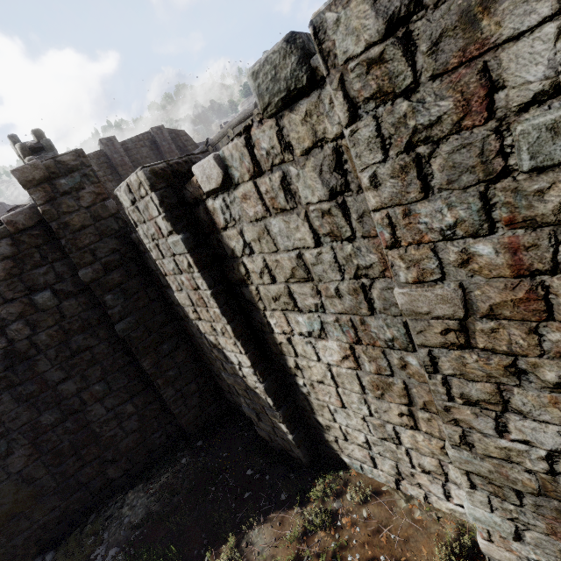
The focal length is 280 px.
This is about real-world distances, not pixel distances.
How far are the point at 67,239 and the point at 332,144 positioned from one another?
6093 millimetres

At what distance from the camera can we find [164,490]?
6.69m

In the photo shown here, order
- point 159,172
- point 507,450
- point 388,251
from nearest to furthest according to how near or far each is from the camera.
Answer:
point 388,251 → point 507,450 → point 159,172

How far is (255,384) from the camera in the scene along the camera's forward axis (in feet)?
17.3

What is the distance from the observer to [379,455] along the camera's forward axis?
467 centimetres

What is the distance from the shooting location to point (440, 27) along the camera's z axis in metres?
1.49

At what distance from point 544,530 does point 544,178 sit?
352 centimetres

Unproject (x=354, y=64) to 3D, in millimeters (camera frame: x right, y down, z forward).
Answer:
(474, -1384, 1797)

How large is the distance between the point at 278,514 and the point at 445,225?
5.85 metres

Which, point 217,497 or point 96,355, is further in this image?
point 96,355

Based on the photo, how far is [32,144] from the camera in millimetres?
7070

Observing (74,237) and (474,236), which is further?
(74,237)

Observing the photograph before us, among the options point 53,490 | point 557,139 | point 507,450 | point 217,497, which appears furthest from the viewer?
point 53,490

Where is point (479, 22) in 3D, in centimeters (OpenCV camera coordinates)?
(99, -129, 140)

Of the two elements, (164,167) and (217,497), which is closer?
(164,167)

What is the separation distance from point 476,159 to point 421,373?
2447mm

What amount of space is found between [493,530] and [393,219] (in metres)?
3.84

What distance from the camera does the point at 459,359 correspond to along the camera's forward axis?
241cm

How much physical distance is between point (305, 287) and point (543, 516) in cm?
328

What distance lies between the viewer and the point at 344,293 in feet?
11.0

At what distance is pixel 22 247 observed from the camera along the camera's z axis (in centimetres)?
584

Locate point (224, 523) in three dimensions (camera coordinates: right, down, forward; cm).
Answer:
(-109, 475, 548)

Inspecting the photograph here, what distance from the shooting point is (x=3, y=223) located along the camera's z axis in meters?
5.73
